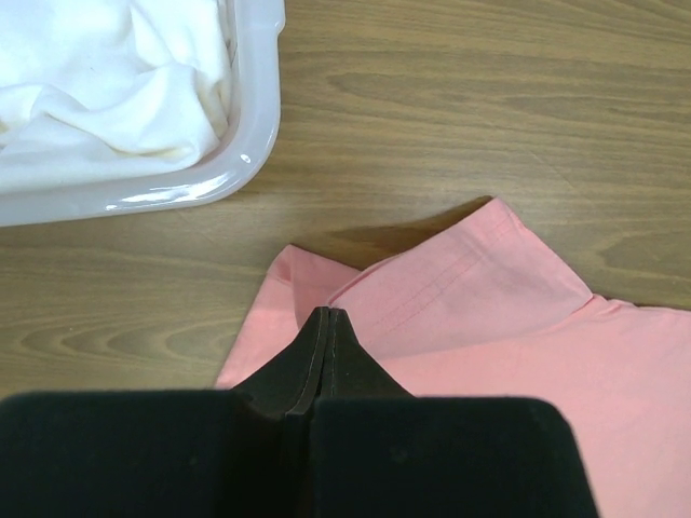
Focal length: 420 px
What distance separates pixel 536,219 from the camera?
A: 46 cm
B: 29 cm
B
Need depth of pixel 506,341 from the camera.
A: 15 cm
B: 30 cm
B
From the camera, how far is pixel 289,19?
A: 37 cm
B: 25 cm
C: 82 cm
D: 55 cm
B
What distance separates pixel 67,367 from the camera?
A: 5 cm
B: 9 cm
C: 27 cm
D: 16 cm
C
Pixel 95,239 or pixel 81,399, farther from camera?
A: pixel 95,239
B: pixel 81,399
A
